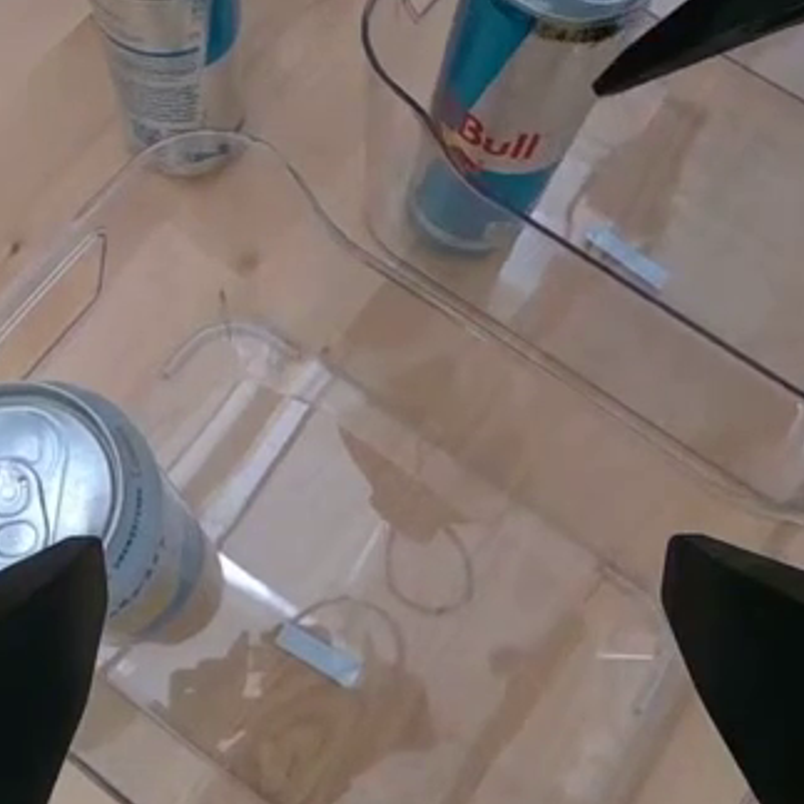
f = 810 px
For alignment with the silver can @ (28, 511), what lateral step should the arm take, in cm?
7.8 cm to the left
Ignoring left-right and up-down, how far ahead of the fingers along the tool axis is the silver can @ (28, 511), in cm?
7.7 cm
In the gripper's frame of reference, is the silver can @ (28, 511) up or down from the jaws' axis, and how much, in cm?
2.6 cm down
